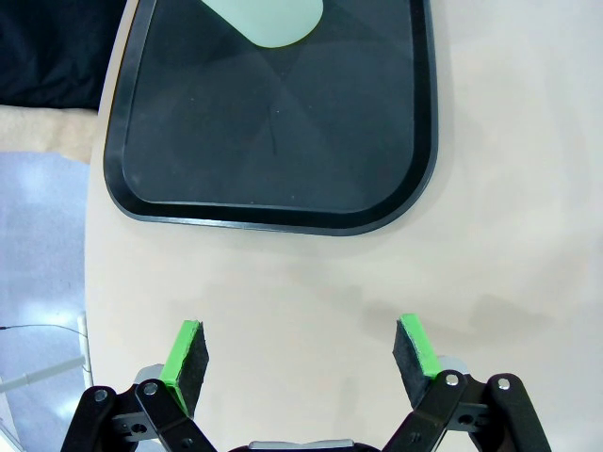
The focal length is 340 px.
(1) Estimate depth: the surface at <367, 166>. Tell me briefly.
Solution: The camera is 20.6 cm from the surface at <367, 166>.
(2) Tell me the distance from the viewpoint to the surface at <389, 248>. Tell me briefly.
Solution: 20.4 cm or so.
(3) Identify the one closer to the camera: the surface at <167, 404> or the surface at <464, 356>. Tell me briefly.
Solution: the surface at <167, 404>
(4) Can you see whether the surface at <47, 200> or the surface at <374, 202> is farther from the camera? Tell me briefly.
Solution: I'd go with the surface at <47, 200>.
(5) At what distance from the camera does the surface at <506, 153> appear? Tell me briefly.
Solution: The surface at <506, 153> sits about 18.1 cm away.
